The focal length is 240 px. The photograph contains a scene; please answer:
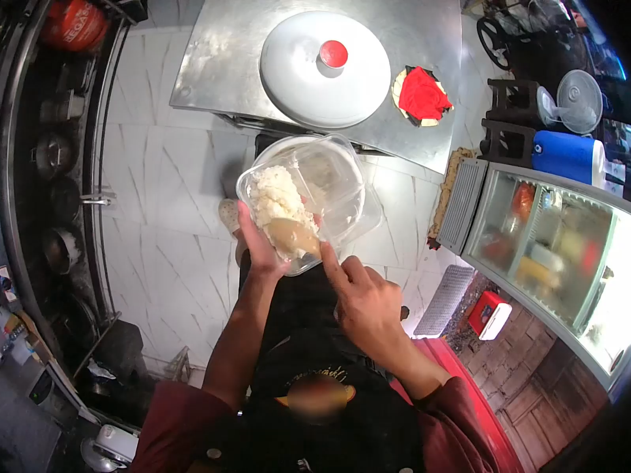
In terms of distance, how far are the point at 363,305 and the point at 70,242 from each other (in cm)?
148.4

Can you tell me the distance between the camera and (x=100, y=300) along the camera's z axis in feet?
3.599

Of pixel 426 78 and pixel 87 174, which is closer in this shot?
pixel 426 78

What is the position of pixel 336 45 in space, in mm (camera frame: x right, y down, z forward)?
(50, -344, 338)

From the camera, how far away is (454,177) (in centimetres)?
133.4

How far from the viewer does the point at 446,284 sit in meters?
1.673

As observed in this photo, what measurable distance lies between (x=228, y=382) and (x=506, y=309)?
107.87 inches

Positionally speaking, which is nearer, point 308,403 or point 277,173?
point 308,403

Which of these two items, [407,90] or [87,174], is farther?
[87,174]

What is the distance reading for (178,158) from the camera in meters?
1.100

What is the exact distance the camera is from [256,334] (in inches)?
15.48

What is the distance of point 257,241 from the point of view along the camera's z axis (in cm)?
36.8

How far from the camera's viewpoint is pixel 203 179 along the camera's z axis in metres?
1.176

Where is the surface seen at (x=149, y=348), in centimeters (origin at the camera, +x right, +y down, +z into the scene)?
(-132.5, 94.6, 147.5)

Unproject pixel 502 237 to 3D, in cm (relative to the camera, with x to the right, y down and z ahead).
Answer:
(103.0, 1.7, 102.8)

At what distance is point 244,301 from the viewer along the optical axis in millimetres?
382

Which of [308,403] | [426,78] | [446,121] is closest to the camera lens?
[308,403]

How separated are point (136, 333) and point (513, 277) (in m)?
2.497

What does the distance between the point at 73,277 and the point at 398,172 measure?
2.124 metres

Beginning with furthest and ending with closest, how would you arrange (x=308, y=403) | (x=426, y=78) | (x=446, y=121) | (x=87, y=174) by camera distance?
(x=87, y=174)
(x=446, y=121)
(x=426, y=78)
(x=308, y=403)

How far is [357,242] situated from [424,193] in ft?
1.775

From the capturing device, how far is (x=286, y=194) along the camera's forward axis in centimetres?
37.4

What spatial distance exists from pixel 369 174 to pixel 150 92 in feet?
4.412
